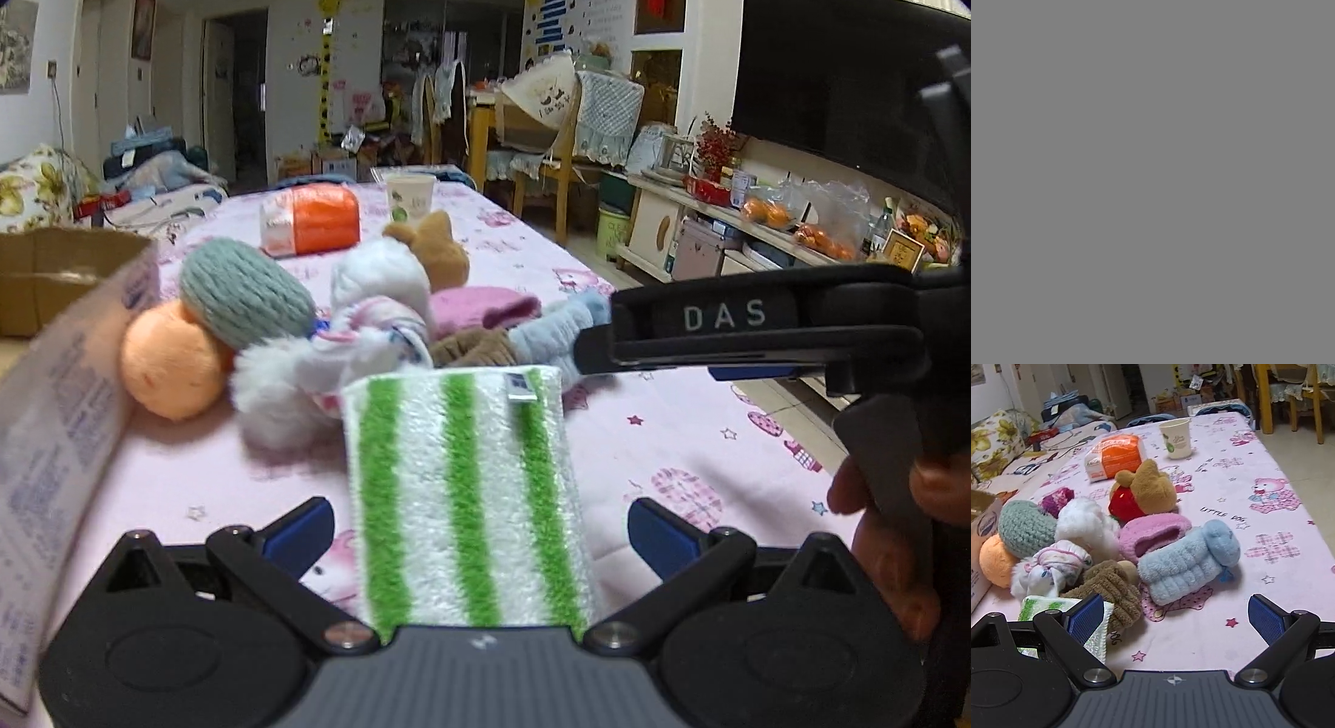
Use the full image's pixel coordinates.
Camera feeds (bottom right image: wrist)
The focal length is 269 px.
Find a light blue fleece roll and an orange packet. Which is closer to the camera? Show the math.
Light blue fleece roll: at (1189, 561), depth: about 18.5 cm
Orange packet: at (1116, 456), depth: about 43.3 cm
Depths: 18.5 < 43.3
Closer to the camera: light blue fleece roll
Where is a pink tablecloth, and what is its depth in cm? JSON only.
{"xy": [1282, 507], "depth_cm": 26.6}
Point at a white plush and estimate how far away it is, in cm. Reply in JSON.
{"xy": [1084, 528], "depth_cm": 20.0}
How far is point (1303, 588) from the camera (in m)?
0.174
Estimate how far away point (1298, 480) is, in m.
1.164
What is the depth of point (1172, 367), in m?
3.248
